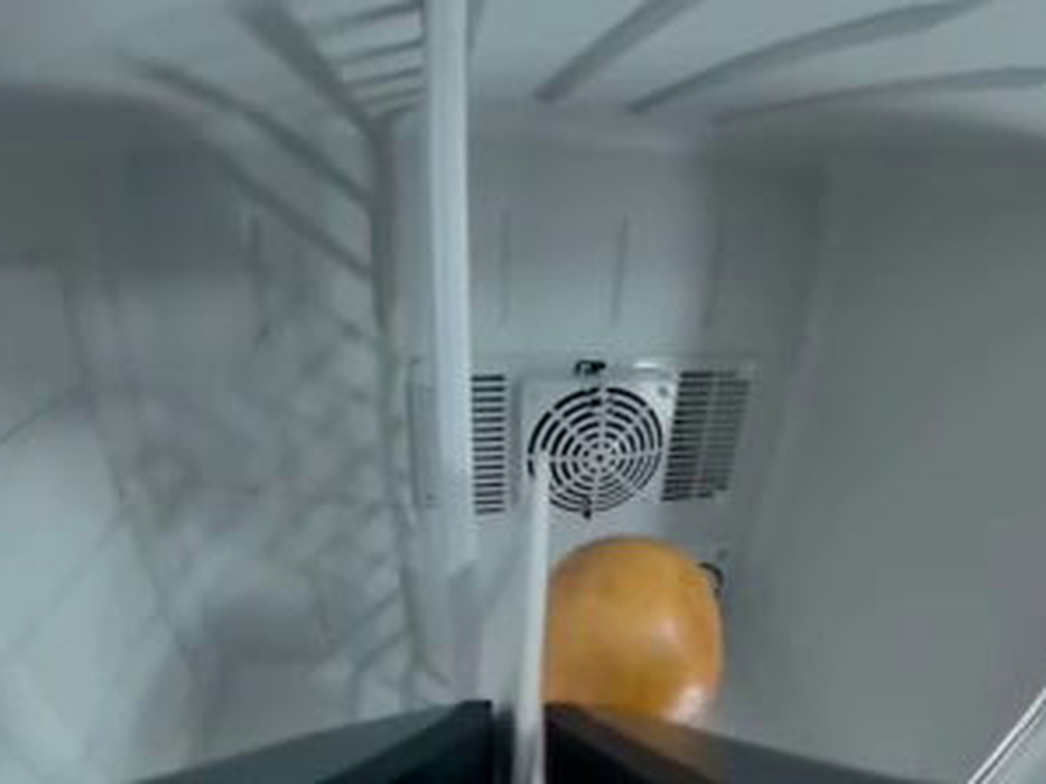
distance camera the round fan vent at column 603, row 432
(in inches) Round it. ~12 in
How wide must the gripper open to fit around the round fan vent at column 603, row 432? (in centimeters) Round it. ~8 cm
